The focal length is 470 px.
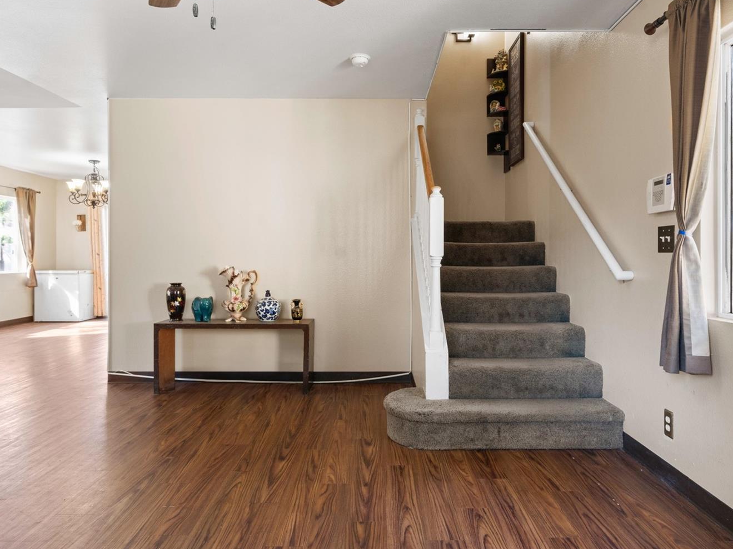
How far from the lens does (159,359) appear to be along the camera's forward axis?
3.99m

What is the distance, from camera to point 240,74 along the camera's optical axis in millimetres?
3693

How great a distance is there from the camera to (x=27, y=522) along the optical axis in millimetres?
1967

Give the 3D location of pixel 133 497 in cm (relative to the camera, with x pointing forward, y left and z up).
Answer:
(215, 105, -101)

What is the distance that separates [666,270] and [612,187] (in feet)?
2.41

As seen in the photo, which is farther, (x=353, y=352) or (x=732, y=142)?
(x=353, y=352)

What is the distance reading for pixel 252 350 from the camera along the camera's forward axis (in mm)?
4286

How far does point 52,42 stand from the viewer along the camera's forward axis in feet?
10.4

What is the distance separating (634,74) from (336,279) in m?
2.74

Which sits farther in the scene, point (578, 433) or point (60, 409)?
point (60, 409)

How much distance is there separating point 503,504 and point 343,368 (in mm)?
2380

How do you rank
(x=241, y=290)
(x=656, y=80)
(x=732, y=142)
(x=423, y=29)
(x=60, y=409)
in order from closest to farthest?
(x=732, y=142) → (x=656, y=80) → (x=423, y=29) → (x=60, y=409) → (x=241, y=290)

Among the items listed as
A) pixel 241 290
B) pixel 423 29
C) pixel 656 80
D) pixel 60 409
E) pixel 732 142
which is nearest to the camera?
pixel 732 142

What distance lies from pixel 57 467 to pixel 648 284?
10.5 ft

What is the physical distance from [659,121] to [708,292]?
0.86 metres

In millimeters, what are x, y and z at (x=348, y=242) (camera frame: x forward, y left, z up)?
(4265, 157, 287)

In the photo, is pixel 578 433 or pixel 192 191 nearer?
pixel 578 433

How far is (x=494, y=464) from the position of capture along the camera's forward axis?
95.1 inches

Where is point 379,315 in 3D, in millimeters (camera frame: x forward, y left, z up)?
(4241, -121, -372)

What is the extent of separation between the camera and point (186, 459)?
256cm

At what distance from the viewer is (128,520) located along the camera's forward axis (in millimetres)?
1950

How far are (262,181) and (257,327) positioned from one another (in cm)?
135

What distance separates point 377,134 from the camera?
4244 millimetres
